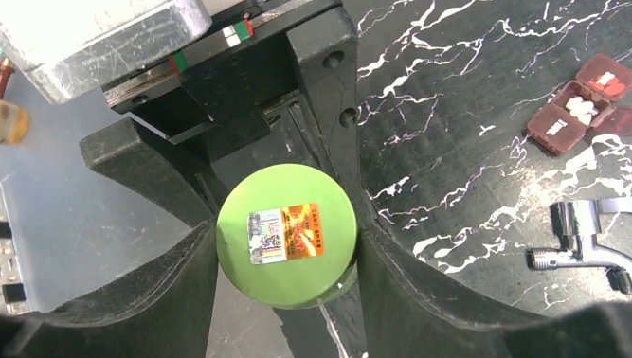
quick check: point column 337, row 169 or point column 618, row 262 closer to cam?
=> Point column 337, row 169.
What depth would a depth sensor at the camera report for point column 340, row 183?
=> 18.4 cm.
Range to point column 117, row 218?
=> 55.9 cm.
